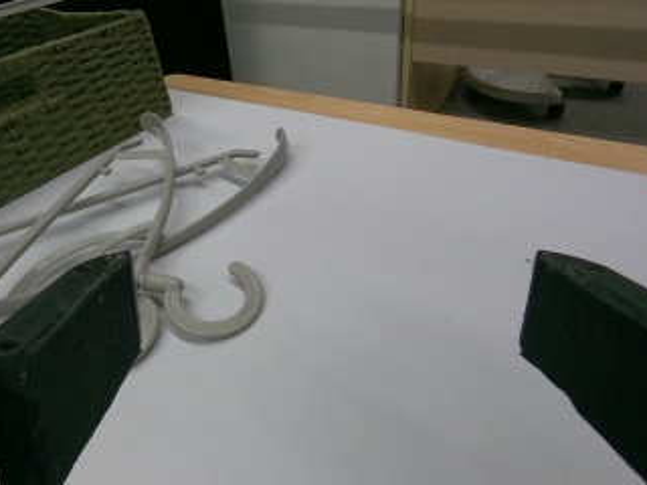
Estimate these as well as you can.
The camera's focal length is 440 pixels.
Question: Estimate how far from the lens the spot at pixel (552, 112) is. Measure in metres. Roughly is fine. Number only.
Answer: 1.76

Question: Which one's further back, the spot at pixel (383, 378) or the spot at pixel (29, 132)?
Answer: spot at pixel (29, 132)

Question: Which is farther from the spot the photo was taken from, the spot at pixel (528, 79) or the spot at pixel (377, 411)?
Answer: spot at pixel (528, 79)

Question: Taking 0.2 metres as the threshold, is the spot at pixel (500, 211) beyond it from the camera?
Answer: yep

